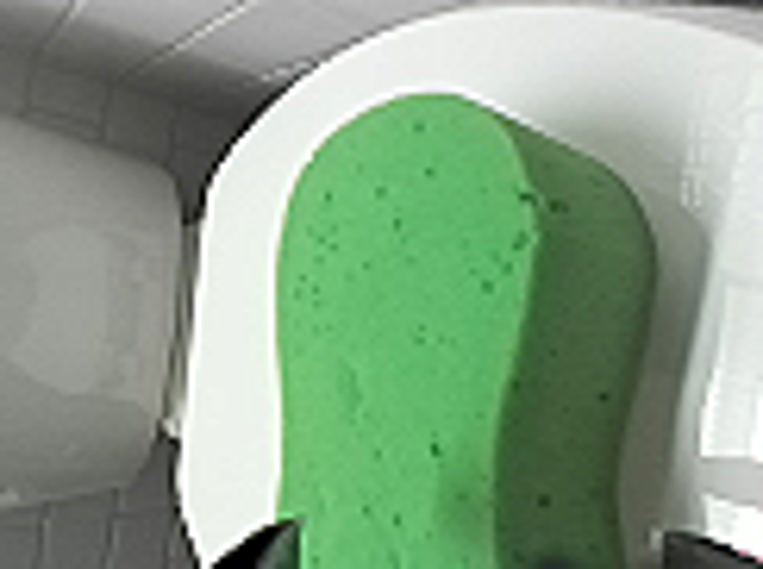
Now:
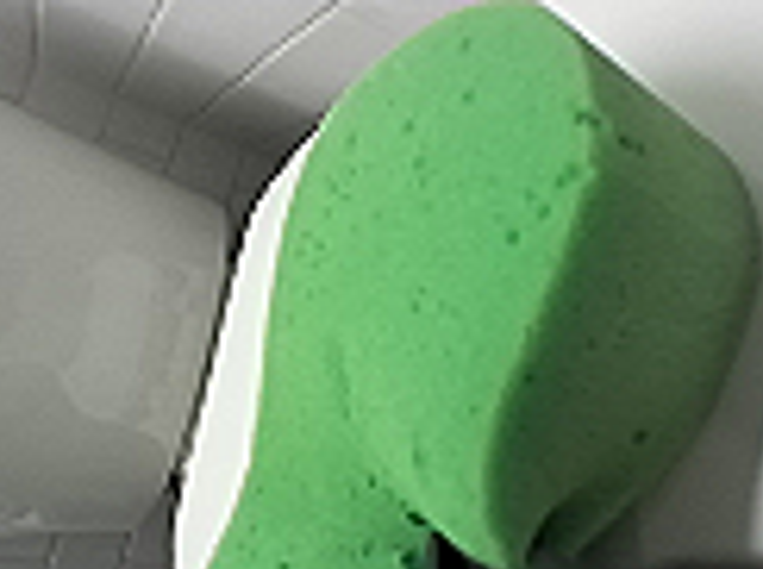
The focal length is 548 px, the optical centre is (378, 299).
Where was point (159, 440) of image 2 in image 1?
[138, 403]
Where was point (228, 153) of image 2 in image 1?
[163, 113]
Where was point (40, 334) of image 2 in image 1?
[10, 321]
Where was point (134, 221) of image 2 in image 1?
[84, 199]
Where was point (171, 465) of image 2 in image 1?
[156, 420]
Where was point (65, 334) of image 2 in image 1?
[35, 318]
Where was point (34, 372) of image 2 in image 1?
[10, 357]
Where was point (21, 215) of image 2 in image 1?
out of view
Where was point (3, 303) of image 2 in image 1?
out of view
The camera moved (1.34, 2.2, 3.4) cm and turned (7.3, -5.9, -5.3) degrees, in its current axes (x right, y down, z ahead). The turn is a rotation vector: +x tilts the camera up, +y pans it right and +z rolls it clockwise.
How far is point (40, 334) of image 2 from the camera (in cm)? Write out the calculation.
Match in image 1: (10, 321)
Lens distortion: small
With the camera's turn undone = (10, 321) rotated by (-7.3, 5.9, 5.3) degrees = (80, 358)
Parallax in x = 80 - 40 = 40 px
Pixels from centre = 80 - 378 = -298 px
Depth = (focal length * move right - pixels from centre * move ahead) / parallax = (548 * 1.34 - (-298) * 3.4) / 40 = (734.32 - (-1013.2)) / 40 = 1747.52 / 40 = 43.7 cm
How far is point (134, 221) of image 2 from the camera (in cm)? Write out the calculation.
Match in image 1: (84, 199)
Lens distortion: small
With the camera's turn undone = (84, 199) rotated by (-7.3, 5.9, 5.3) degrees = (164, 250)
Parallax in x = 164 - 134 = 30 px
Pixels from centre = 164 - 378 = -214 px
Depth = (focal length * move right - pixels from centre * move ahead) / parallax = (548 * 1.34 - (-214) * 3.4) / 30 = (734.32 - (-727.6)) / 30 = 1461.92 / 30 = 48.7 cm
